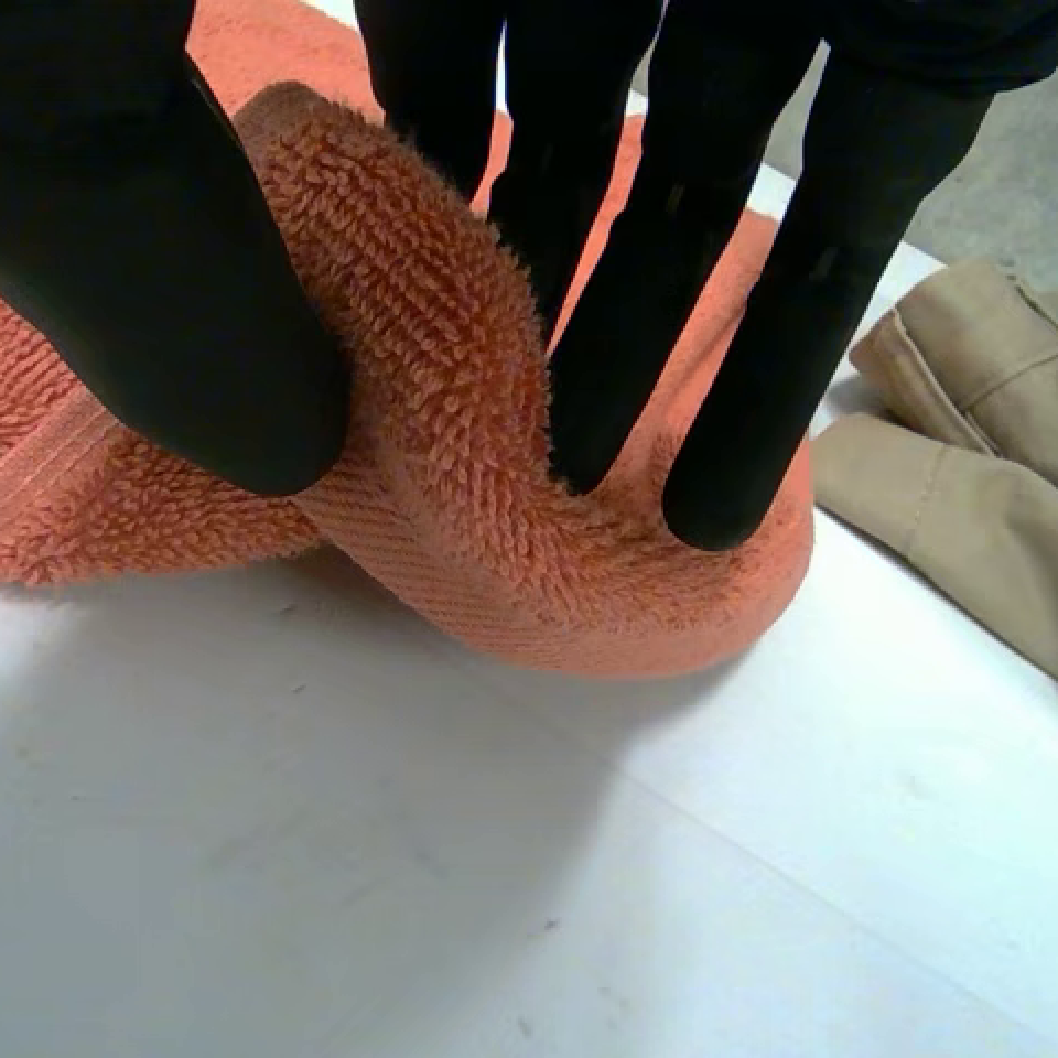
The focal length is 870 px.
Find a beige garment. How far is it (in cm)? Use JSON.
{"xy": [997, 538], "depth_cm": 22.1}
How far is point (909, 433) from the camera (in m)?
0.250
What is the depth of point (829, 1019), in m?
0.127
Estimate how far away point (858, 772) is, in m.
0.168
